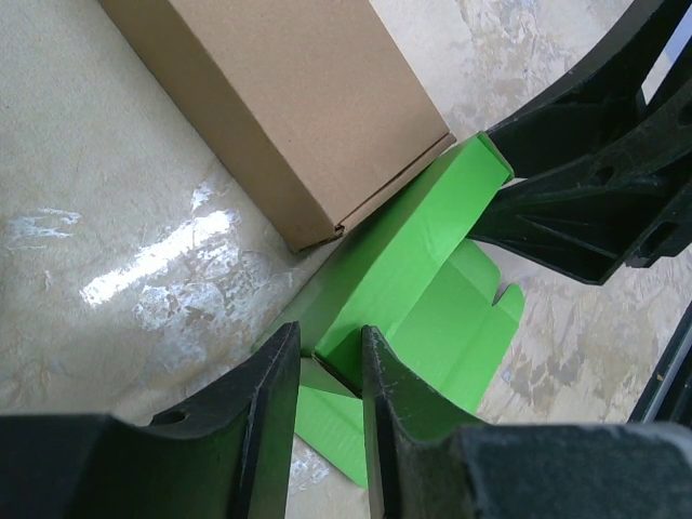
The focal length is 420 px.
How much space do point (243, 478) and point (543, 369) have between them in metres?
0.288

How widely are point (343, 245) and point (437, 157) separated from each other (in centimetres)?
6.6

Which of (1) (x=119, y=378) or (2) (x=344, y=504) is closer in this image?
(1) (x=119, y=378)

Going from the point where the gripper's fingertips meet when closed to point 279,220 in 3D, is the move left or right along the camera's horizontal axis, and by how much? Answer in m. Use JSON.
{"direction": "left", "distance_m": 0.028}

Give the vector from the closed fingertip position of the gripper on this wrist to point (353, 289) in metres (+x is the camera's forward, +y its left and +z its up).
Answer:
(0.005, -0.008, 0.015)

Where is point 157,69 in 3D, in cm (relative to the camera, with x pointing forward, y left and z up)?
(19.2, 9.0, 8.9)

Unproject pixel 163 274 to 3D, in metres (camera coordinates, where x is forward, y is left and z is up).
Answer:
(0.191, 0.086, -0.005)

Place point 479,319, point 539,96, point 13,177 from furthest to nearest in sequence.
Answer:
point 479,319 > point 539,96 > point 13,177

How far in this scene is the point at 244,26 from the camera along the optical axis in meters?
0.170

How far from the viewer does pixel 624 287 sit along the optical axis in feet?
1.226

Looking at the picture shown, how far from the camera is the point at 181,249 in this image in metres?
0.196

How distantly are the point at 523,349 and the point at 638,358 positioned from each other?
0.494ft

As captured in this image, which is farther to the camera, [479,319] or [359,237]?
[479,319]

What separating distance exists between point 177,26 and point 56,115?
0.222 feet

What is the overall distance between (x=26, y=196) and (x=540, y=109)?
0.228m

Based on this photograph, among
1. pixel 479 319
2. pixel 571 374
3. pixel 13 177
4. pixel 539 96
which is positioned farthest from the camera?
pixel 571 374

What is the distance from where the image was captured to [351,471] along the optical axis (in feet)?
0.710

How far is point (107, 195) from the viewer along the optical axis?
184 mm

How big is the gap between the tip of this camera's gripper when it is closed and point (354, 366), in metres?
0.015

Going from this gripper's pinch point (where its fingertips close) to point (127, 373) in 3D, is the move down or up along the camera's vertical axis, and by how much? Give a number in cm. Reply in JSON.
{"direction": "down", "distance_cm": 2.3}

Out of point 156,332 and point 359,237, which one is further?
point 359,237

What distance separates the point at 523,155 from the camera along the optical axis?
0.724 ft

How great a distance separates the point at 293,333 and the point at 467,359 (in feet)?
0.534

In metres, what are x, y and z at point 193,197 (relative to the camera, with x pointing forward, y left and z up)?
(0.202, 0.077, 0.032)

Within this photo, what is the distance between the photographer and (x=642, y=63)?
0.172 m

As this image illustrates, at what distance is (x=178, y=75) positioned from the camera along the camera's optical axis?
0.182 meters

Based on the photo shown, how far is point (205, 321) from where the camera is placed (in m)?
0.197
